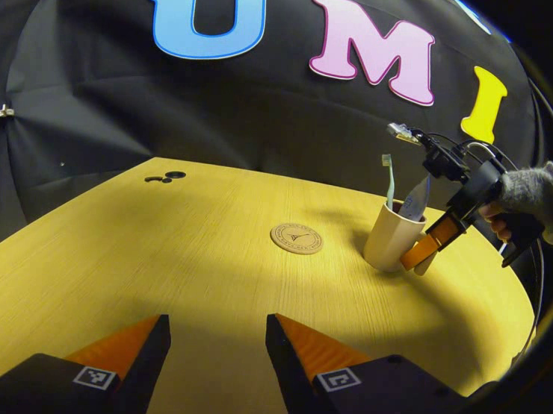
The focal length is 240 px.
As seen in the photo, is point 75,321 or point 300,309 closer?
point 75,321

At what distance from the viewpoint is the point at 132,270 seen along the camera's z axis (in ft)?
0.797

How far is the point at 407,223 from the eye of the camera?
307 mm

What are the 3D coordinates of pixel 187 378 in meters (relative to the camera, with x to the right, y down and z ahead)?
(-0.063, 0.164, 0.141)

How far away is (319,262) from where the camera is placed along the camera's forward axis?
0.340 meters

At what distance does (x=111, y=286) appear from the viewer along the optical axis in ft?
0.684

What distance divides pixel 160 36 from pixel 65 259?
601 mm

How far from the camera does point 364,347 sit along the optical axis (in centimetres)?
20.2

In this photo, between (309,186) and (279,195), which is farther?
(309,186)

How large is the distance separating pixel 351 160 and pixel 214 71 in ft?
1.411

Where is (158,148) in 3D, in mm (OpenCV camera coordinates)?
(-332, -197, 613)

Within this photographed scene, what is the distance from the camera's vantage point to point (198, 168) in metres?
0.626

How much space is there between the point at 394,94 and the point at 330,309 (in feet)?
1.873

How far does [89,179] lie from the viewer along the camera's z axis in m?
0.549

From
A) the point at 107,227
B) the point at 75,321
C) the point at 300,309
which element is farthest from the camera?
the point at 107,227

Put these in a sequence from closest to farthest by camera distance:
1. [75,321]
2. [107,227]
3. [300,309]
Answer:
[75,321], [300,309], [107,227]

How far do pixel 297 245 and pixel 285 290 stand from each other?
0.106 meters

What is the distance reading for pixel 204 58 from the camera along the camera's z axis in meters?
0.450

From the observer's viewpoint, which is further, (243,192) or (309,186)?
(309,186)

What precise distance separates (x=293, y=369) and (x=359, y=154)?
610mm

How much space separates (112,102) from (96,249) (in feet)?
1.669

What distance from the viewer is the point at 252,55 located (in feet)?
1.512

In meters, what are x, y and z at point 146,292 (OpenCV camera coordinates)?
(-0.138, 0.109, 0.219)
